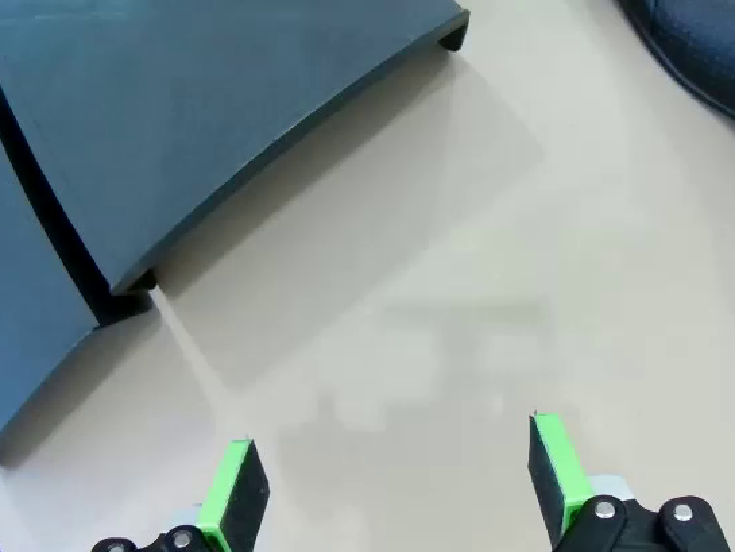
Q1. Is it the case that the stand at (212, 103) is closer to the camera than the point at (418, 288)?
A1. Yes

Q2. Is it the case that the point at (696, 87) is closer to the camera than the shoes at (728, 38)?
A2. No

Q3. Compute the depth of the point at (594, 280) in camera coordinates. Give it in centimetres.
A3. 23.1 cm

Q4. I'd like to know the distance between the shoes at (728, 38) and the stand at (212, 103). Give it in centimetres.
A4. 26.4 cm

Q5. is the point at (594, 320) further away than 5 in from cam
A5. Yes

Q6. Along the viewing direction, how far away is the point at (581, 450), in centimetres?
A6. 21.9 cm

